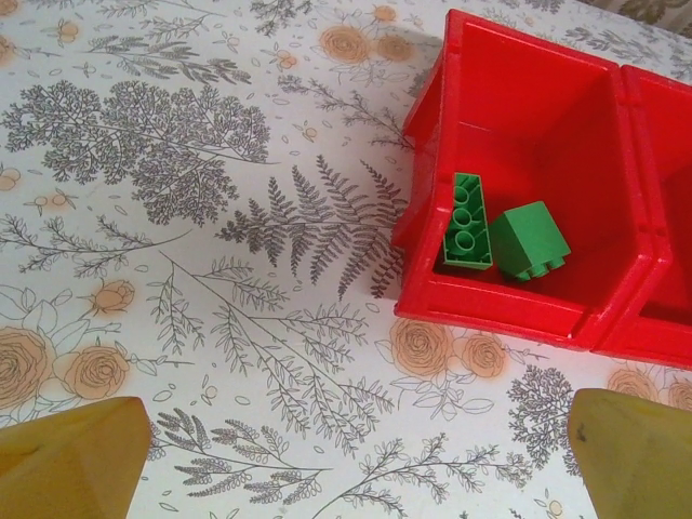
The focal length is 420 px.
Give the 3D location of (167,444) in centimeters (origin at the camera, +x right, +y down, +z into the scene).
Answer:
(-9.0, 9.1, 20.6)

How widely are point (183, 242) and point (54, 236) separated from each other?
0.223 ft

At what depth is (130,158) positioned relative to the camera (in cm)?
25.8

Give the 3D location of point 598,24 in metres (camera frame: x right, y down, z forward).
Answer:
(0.251, -0.238, 0.420)

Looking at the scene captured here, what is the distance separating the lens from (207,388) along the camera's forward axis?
21.9 centimetres

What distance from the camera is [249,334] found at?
23.4 centimetres

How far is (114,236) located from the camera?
0.238 meters

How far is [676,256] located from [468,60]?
0.222 meters

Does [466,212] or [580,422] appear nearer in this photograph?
[580,422]

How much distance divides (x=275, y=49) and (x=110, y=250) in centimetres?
19.0

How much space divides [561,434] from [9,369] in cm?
30.2

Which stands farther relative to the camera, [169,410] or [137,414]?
[169,410]

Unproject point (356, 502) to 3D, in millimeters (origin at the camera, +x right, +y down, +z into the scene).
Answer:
(3, 124, 214)

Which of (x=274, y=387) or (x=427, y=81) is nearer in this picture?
(x=274, y=387)

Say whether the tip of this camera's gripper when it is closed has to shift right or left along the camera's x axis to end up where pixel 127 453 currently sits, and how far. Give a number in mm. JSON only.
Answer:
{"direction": "left", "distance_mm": 48}

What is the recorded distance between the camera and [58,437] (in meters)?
0.072

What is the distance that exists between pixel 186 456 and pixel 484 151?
0.912 feet

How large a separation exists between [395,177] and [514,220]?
0.278ft

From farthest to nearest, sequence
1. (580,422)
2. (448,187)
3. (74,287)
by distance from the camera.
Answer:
1. (74,287)
2. (448,187)
3. (580,422)

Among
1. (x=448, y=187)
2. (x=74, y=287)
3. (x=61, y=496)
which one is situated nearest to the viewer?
(x=61, y=496)

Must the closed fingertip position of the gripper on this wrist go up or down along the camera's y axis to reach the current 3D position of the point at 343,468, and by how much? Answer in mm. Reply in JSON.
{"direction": "down", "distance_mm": 75}

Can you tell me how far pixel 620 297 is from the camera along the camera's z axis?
0.224 m

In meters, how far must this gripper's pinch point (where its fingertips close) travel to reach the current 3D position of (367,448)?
0.148

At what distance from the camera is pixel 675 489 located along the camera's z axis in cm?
6.4

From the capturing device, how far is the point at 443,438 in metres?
0.236

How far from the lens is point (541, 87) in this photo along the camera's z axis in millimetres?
280

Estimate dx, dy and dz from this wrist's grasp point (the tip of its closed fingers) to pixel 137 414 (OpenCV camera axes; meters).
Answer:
(-0.048, -0.001, -0.003)
